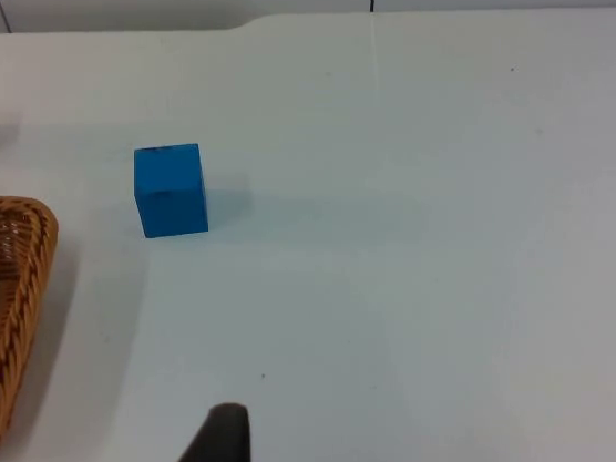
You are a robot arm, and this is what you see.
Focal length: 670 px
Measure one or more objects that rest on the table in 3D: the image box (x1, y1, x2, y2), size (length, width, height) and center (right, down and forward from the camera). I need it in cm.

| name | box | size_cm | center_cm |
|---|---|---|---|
| blue cube | [134, 144, 208, 238] | [5.0, 4.8, 5.0] | [-10.4, -2.8, 51.9] |

